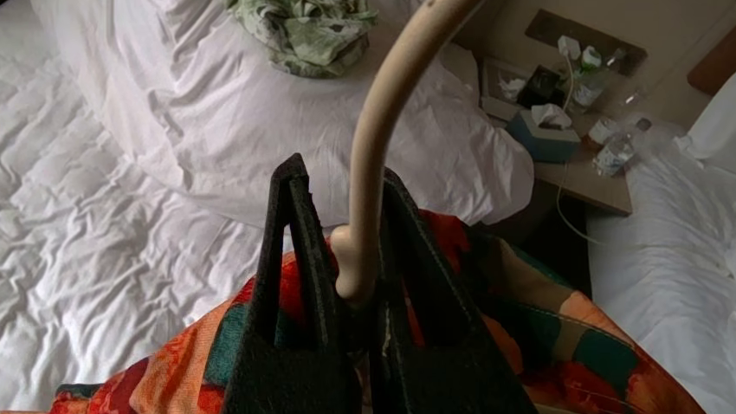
The spot at <501, 42> has a depth from the camera of 180.5 cm.
The image puts the spot at <435, 188> at a depth of 108.6 cm.
Between the spot at <620, 173> and the spot at <162, 52>, the greater distance from the camera belongs to the spot at <620, 173>.
Along the camera's viewing axis, the spot at <245, 13> is 90.8 cm out.
